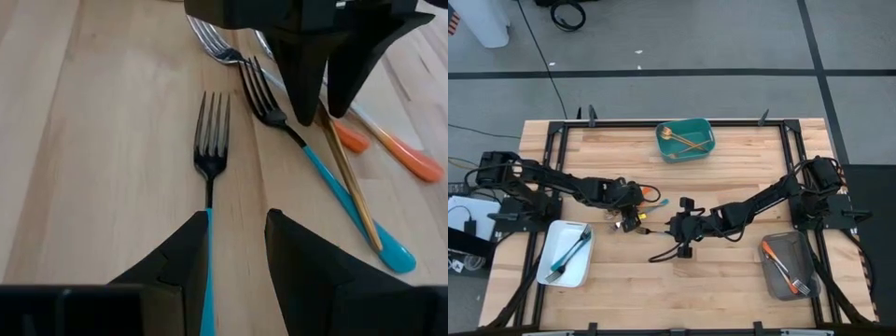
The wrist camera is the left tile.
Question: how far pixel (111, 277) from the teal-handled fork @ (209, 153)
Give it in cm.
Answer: 9.4

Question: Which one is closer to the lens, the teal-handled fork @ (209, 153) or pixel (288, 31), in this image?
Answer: pixel (288, 31)

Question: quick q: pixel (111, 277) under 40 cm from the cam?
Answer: yep

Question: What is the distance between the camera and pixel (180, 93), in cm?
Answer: 22.3

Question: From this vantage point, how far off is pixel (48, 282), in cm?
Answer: 14.3

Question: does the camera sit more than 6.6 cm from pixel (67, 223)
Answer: yep

